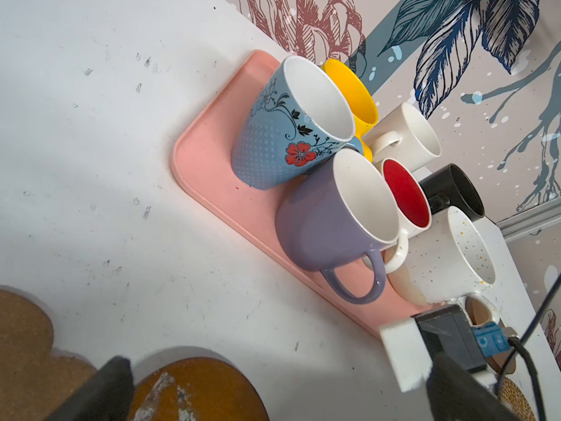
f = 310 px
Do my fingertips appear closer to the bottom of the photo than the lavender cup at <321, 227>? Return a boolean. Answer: true
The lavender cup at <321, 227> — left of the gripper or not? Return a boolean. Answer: false
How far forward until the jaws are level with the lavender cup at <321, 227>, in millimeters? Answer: 159
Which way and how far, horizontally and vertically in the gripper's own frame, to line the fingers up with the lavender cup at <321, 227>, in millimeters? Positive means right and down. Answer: 39, 56
